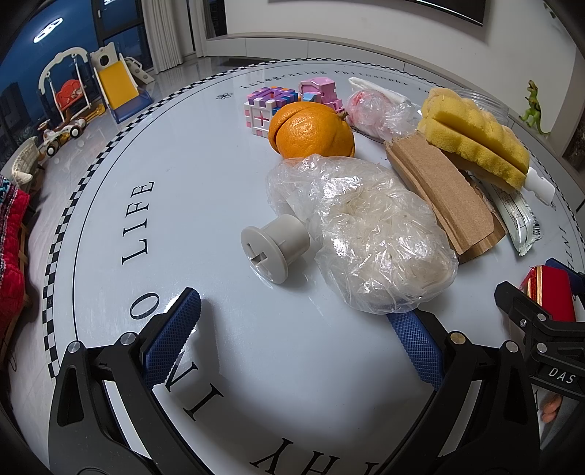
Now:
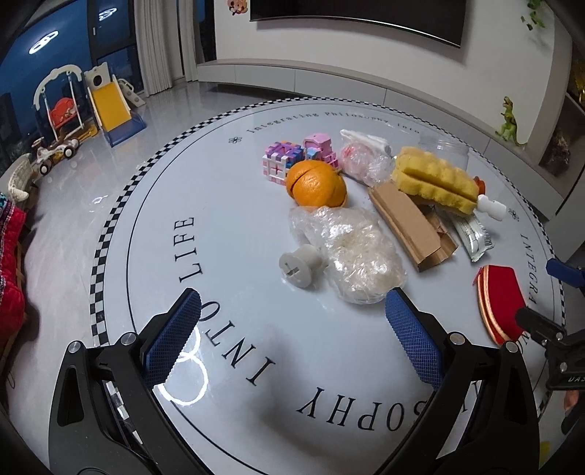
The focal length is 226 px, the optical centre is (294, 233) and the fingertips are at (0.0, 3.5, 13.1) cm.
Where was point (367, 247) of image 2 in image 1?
[389, 214]
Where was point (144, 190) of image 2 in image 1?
[115, 156]
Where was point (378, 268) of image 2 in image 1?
[411, 248]
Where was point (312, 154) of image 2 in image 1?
[308, 99]
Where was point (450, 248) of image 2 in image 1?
[498, 234]
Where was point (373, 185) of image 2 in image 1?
[392, 138]
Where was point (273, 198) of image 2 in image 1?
[254, 155]
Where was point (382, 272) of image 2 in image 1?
[420, 256]
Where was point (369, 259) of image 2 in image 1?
[394, 235]
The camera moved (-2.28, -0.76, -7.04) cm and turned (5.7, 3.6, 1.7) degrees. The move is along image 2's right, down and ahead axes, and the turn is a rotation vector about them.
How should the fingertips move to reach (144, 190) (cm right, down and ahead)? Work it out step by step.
In image 1: (115, 156)
Lens distortion: too large to triangulate
Estimated depth ≈ 26.4 cm
Right of the camera ≈ -21.1 cm
Down from the camera ≈ -6.0 cm
Offset = (right, down, depth) − fingertips = (-21.1, -6.0, 26.4) − (0.0, 3.5, 13.1) = (-21.1, -9.5, 13.3) cm
Is that point where the fingertips would close? no
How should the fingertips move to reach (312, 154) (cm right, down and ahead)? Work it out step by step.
In image 1: (308, 99)
Lens distortion: too large to triangulate
Estimated depth ≈ 25.6 cm
Right of the camera ≈ 2.1 cm
Down from the camera ≈ -9.3 cm
Offset = (right, down, depth) − fingertips = (2.1, -9.3, 25.6) − (0.0, 3.5, 13.1) = (2.1, -12.8, 12.5) cm
Is that point where the fingertips would close? no
